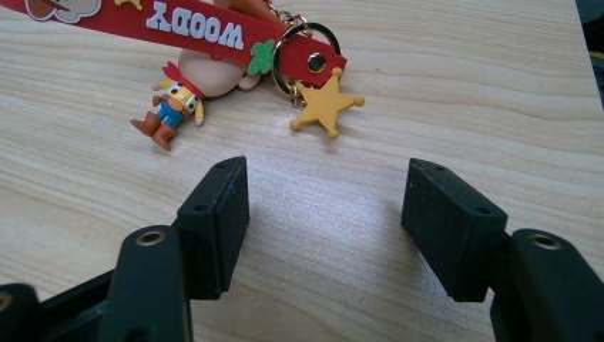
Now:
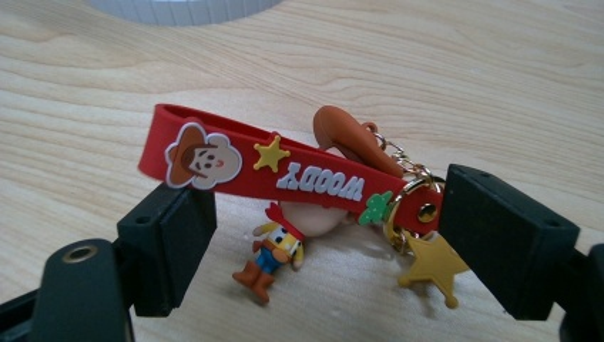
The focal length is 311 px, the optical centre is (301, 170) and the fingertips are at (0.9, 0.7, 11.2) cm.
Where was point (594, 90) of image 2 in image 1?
out of view
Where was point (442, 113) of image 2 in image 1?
[353, 6]
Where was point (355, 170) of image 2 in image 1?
[229, 16]
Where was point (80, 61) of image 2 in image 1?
out of view
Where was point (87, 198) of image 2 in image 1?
[15, 87]
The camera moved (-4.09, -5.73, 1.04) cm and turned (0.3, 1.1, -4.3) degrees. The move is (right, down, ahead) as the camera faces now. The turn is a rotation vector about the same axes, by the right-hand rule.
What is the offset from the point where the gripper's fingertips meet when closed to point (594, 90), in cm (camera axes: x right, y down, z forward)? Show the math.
In image 1: out of view, so can't triangulate
Depth ≈ 17.7 cm
Right of the camera = (x − centre x) × depth ÷ focal length = (594 − 301) × 17.7 ÷ 311 = 16.7 cm
Down from the camera = (y − centre y) × depth ÷ focal length = (90 − 170) × 17.7 ÷ 311 = -4.6 cm
Offset = (right, down, depth) − fingertips = (16.7, -4.6, 17.7) − (0.9, 0.7, 11.2) = (15.8, -5.3, 6.5) cm
Would the fingertips close on that exact spot? no
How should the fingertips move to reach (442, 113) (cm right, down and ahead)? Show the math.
In image 1: (353, 6)
Lens distortion: small
With the camera's turn undone = (353, 6) rotated by (-0.3, -1.1, 4.3) degrees = (359, 13)
Parallax in y = 13 − 113 = -100 px
Pixels from centre = 13 − 170 = -157 px
Depth = (focal length × move down − pixels from centre × move ahead) ÷ parallax = (311 × (-5.73) − (-157) × 1.04) ÷ (-100) = (-1782.03 − (-163.28)) ÷ (-100) = -1618.75 ÷ (-100) = 16.2 cm
Right of the camera = (x − centre x) × depth ÷ focal length = (442 − 301) × 16.2 ÷ 311 = 7.3 cm
Down from the camera = (y − centre y) × depth ÷ focal length = (113 − 170) × 16.2 ÷ 311 = -3.0 cm
Offset = (right, down, depth) − fingertips = (7.3, -3.0, 16.2) − (0.9, 0.7, 11.2) = (6.4, -3.7, 5.0) cm
Would the fingertips close on that exact spot? no
